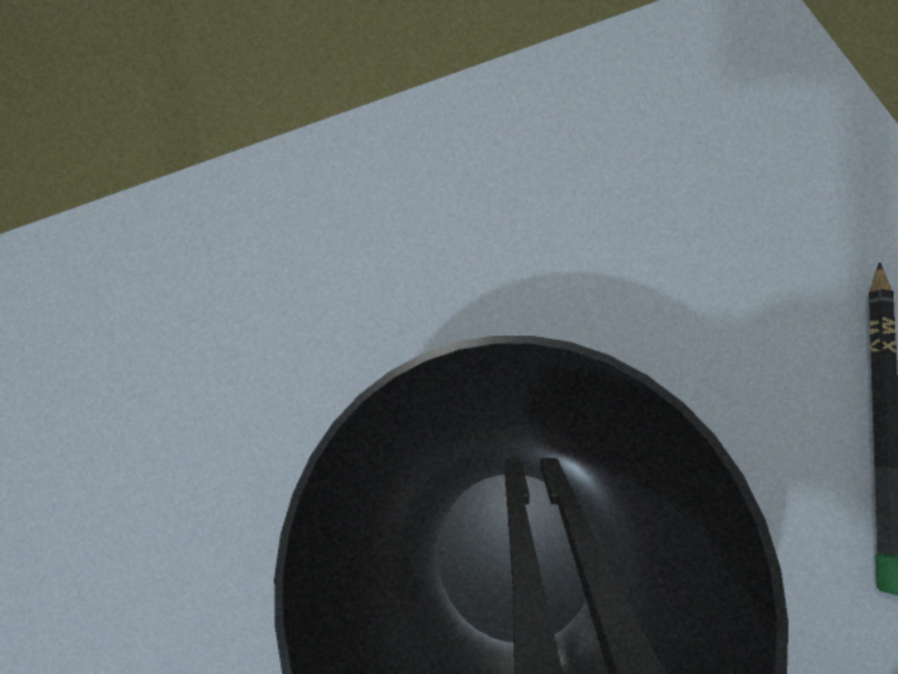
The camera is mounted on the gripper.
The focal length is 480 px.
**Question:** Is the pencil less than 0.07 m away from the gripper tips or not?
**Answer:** No.

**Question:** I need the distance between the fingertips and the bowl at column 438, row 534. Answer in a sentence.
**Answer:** Distance is 0.059 m.

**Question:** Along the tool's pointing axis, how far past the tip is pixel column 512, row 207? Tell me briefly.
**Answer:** About 0.112 m.

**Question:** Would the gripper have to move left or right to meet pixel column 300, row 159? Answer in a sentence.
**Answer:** The answer is left.

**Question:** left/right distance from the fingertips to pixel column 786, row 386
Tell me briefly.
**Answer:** 0.113 m to the right.

